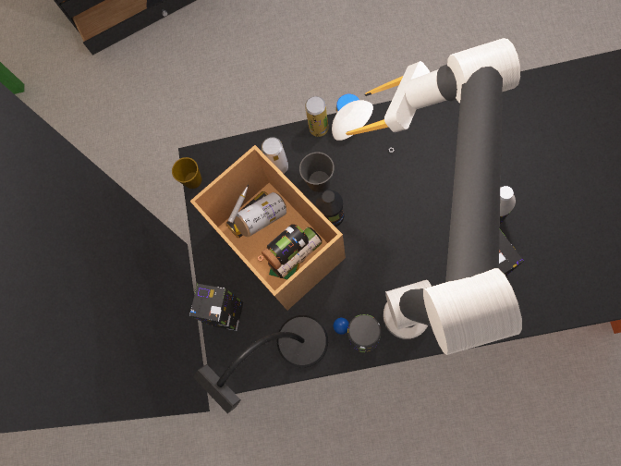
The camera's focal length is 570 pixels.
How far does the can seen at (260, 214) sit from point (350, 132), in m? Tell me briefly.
Around 0.34 m, point to point.
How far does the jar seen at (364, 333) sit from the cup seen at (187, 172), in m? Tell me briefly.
Around 0.67 m, point to point.
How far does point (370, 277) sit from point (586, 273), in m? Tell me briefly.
Around 0.52 m, point to point.
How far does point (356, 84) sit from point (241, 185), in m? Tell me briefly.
Around 1.36 m, point to point.
